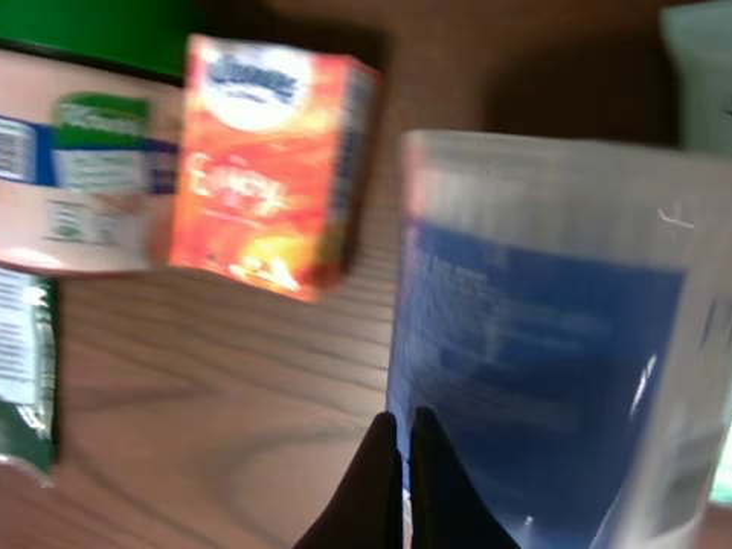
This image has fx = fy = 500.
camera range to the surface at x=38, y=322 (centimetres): 23.1
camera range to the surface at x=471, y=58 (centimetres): 14.8
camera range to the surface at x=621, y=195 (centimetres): 7.4
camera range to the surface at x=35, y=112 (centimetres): 13.2
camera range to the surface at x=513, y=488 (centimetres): 8.4
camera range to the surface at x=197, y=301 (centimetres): 20.4
